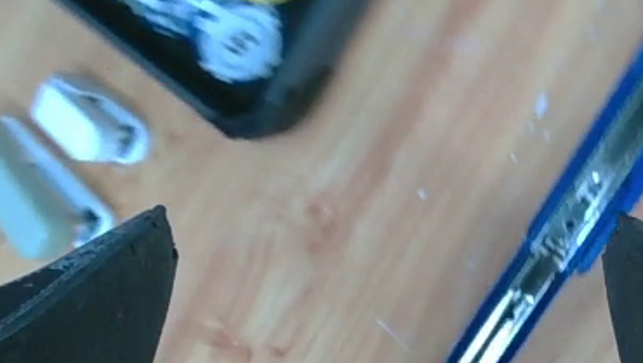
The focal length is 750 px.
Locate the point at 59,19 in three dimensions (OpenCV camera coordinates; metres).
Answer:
(-0.151, -0.095, 0.451)

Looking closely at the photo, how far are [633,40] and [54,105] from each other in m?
0.293

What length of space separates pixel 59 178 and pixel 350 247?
17.9cm

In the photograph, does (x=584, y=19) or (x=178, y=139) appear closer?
(x=584, y=19)

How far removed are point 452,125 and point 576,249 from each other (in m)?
0.082

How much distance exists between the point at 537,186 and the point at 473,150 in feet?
0.111

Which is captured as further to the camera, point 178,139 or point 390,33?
point 178,139

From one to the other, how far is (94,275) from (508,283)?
234 millimetres

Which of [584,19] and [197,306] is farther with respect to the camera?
[197,306]

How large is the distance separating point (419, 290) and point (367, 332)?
3.6cm

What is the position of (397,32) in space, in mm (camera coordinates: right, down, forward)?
(37, -72, 355)

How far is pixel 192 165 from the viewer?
0.416 m

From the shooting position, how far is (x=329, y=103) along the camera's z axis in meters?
0.375

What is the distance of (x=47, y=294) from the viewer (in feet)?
0.335

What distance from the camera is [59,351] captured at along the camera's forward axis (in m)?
0.102

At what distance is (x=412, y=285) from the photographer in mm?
362

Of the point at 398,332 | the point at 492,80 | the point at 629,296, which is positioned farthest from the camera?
the point at 398,332

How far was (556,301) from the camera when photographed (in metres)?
0.330

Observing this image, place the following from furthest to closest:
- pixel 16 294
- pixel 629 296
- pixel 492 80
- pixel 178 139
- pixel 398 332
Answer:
pixel 178 139
pixel 398 332
pixel 492 80
pixel 629 296
pixel 16 294

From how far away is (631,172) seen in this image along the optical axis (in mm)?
292

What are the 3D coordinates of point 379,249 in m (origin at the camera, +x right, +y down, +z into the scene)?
(0.029, 0.033, 0.368)

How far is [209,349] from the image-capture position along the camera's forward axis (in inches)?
16.51

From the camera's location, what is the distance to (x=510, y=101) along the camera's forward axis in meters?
0.333
